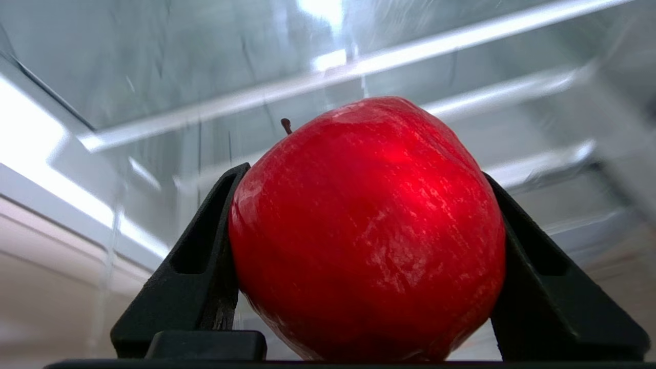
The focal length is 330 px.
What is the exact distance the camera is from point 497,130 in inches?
14.52

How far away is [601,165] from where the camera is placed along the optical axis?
1.242ft

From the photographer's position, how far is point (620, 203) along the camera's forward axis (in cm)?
36.7

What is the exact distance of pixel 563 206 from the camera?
365 mm

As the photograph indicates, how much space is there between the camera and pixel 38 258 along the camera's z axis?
0.351 m

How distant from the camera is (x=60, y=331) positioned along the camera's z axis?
526 mm

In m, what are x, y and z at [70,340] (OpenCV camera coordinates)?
(-0.440, 0.264, 0.562)

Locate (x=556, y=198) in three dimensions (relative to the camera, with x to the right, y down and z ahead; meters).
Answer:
(0.255, 0.016, 0.371)

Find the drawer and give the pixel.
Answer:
(153,102)

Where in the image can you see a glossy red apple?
[367,230]

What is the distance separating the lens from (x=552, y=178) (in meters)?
0.383

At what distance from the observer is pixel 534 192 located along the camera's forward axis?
0.380 meters

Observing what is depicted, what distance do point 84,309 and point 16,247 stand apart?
0.199 metres

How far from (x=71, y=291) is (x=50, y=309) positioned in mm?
72

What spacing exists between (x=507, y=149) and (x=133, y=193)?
39.2 centimetres

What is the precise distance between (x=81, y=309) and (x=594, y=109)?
0.689 metres
